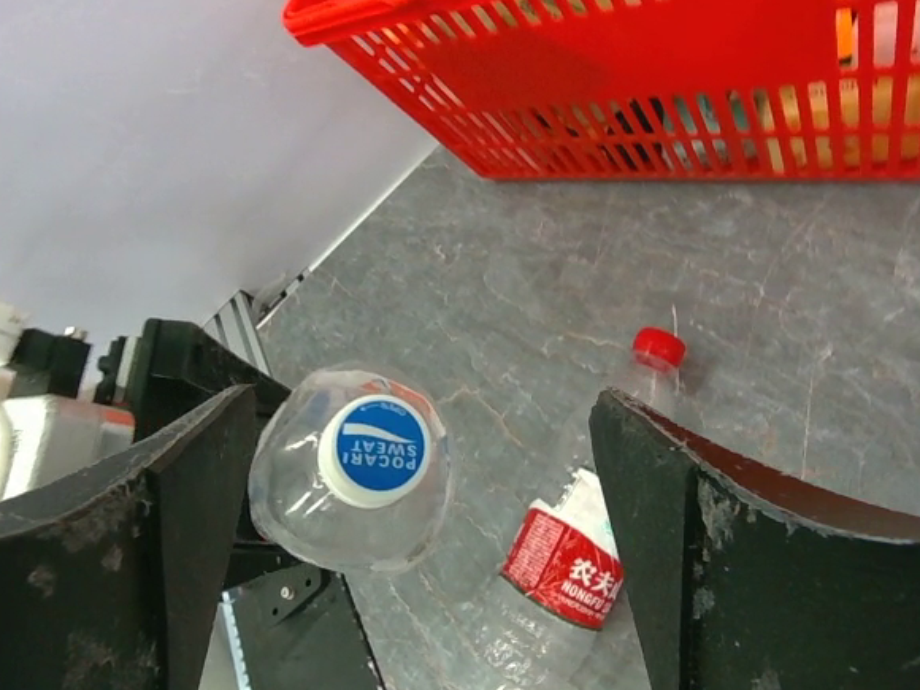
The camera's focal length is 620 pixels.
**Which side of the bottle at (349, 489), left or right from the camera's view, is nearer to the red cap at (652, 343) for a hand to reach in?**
right

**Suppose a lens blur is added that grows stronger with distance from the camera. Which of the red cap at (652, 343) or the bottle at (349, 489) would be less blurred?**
the bottle

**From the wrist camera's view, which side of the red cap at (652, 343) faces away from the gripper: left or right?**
right

